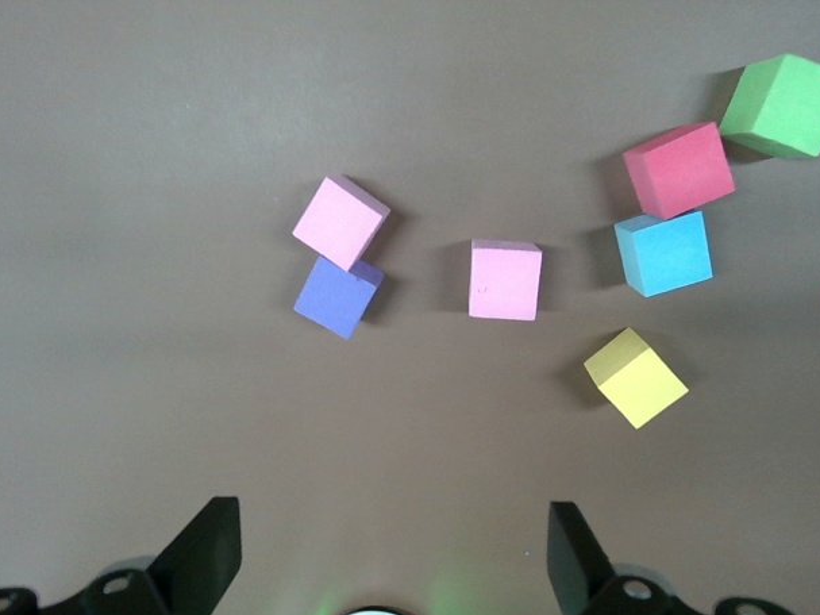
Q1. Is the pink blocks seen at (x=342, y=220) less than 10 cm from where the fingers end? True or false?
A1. false

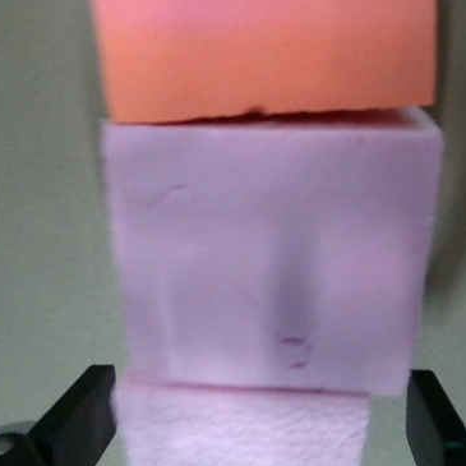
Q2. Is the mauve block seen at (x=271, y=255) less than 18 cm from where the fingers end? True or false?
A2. true

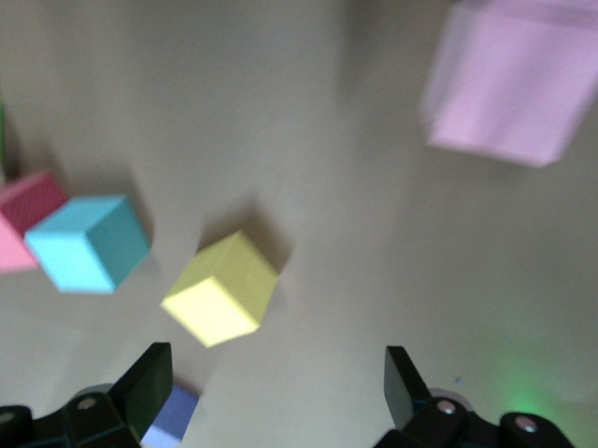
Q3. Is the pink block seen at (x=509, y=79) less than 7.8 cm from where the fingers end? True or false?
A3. false

